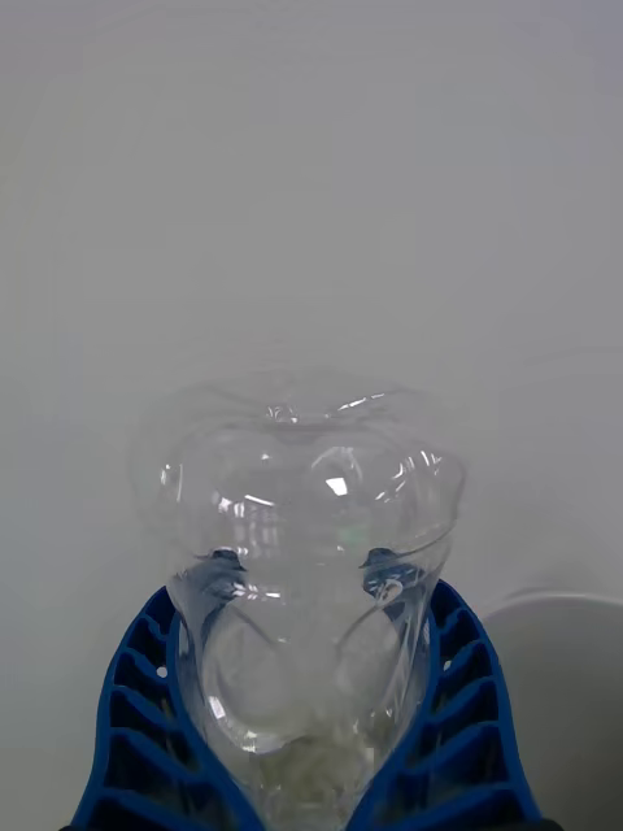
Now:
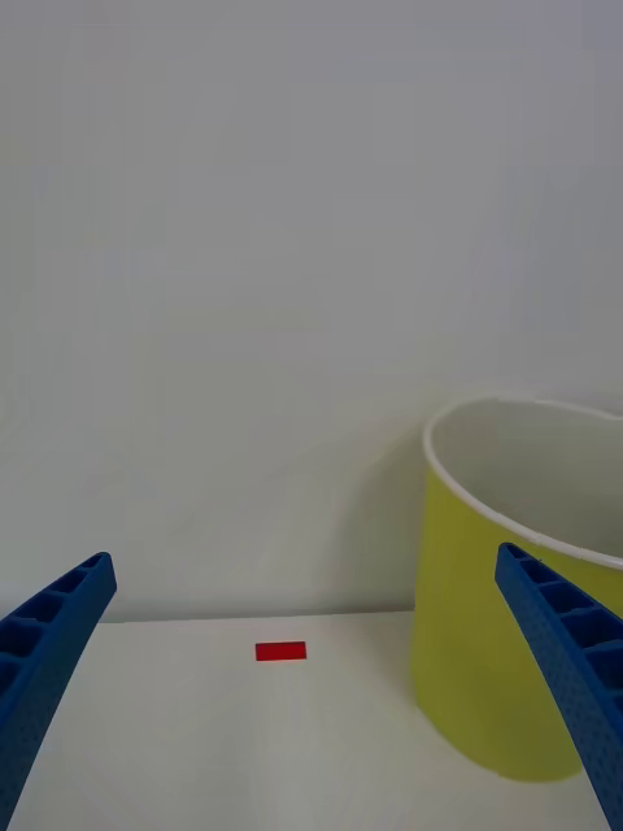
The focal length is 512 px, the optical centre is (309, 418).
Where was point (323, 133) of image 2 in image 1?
out of view
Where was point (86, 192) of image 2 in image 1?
out of view
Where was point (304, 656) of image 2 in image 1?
out of view
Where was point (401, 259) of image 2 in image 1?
out of view
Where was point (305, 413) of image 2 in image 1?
out of view
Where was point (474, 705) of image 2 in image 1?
out of view
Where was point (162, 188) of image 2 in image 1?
out of view
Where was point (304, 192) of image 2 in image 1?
out of view
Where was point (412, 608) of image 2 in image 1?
out of view
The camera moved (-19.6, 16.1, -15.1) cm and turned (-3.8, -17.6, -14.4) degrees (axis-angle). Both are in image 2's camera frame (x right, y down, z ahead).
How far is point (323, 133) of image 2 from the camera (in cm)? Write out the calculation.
In image 1: out of view, so can't triangulate
Estimated depth ~ 32.9 cm
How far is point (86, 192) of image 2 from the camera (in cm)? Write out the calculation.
In image 1: out of view, so can't triangulate
Estimated depth ~ 33.0 cm
